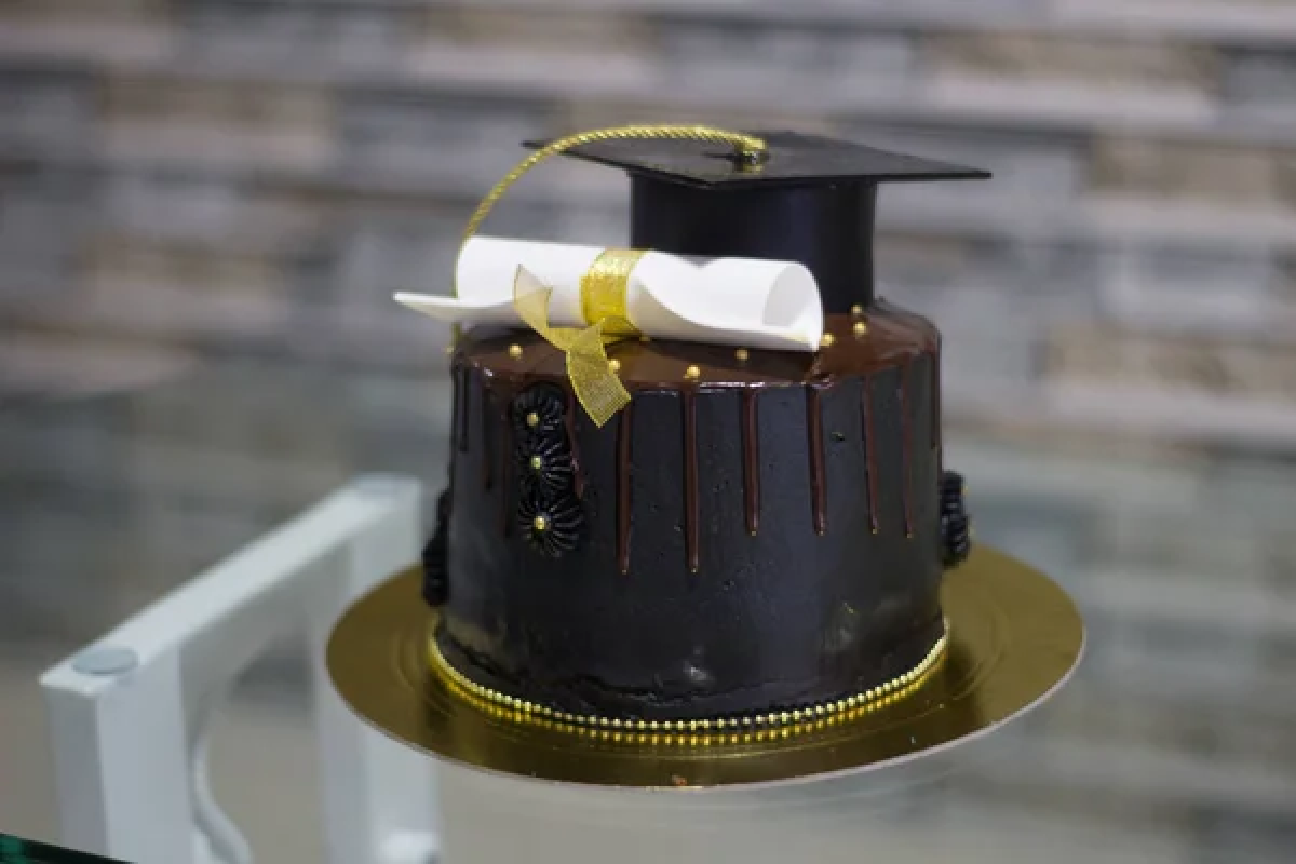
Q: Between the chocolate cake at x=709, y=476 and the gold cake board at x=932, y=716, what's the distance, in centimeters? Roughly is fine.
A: About 11 centimeters, straight-line.
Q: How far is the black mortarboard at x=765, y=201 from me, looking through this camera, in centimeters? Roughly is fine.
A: 87 centimeters.
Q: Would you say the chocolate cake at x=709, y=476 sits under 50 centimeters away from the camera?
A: no
